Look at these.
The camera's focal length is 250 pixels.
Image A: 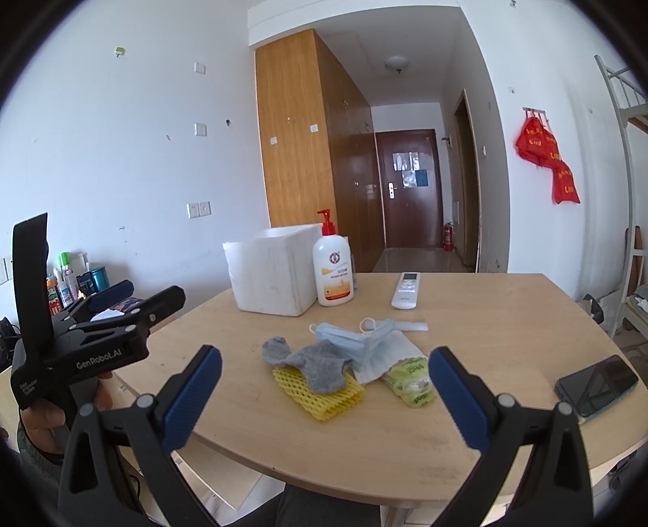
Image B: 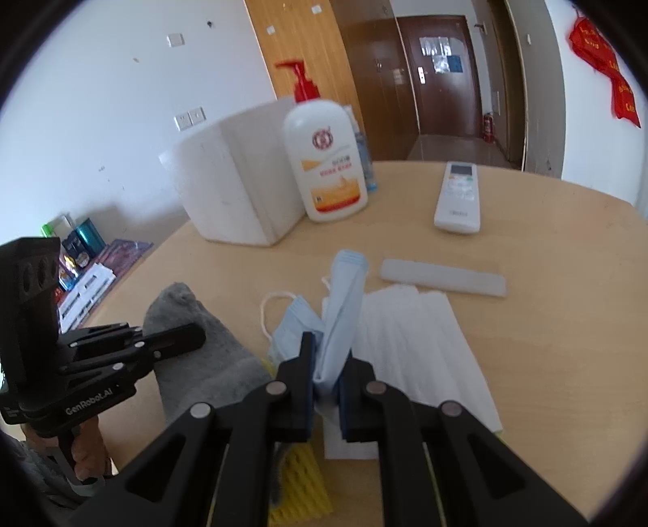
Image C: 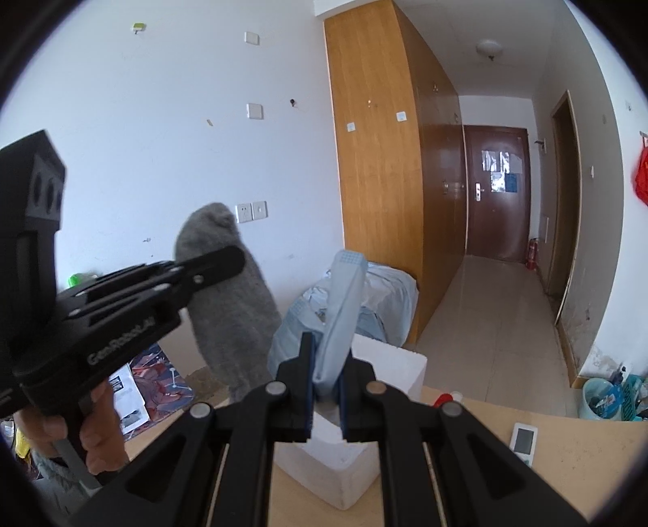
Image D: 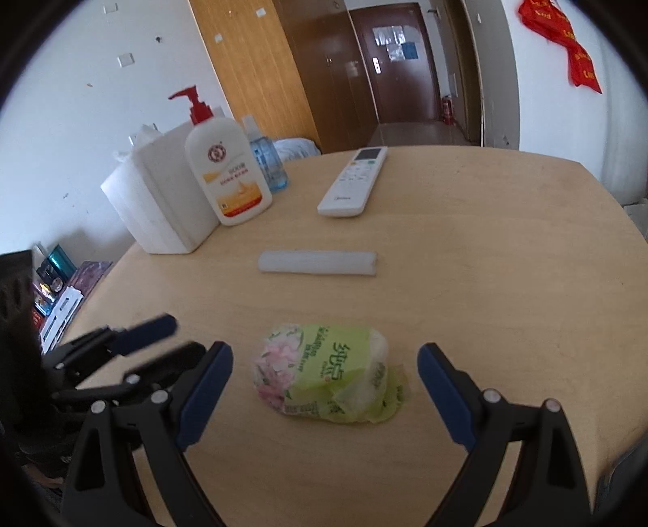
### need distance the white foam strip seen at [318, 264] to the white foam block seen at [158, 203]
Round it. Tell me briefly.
Just about 22 cm.

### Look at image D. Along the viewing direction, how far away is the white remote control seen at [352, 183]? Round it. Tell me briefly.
27 cm.

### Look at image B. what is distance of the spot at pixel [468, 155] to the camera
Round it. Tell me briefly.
229 cm from the camera.

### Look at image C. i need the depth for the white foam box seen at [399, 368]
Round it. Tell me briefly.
Maybe 27 cm.

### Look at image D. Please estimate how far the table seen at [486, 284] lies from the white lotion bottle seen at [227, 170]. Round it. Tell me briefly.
Estimated: 29 cm.

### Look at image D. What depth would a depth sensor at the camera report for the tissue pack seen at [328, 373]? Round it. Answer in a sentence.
I'd estimate 11 cm.

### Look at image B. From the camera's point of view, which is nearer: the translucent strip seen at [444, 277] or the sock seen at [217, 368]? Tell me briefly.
The sock, I think.

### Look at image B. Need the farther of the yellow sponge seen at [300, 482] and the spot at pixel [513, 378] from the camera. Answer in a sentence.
The spot at pixel [513, 378] lies farther out.

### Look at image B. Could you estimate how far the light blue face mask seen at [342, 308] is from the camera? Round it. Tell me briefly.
Around 11 cm.

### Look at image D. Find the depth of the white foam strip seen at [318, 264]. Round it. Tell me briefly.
Around 21 cm.

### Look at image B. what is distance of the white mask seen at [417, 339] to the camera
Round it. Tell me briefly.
Approximately 15 cm.

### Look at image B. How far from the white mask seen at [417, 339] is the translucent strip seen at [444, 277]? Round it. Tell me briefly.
Approximately 7 cm.

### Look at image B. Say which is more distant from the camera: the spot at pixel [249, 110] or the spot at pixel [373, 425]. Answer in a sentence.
It would be the spot at pixel [249, 110].

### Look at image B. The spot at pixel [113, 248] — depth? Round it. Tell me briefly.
About 58 cm.

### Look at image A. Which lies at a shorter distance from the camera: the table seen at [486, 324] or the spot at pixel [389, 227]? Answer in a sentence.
The table seen at [486, 324] is closest.

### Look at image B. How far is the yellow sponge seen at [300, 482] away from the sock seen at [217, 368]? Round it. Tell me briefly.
~9 cm

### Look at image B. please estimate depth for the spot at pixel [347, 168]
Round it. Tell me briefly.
Depth: 26 cm.

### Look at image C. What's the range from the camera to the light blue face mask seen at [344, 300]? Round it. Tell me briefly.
Roughly 11 cm.

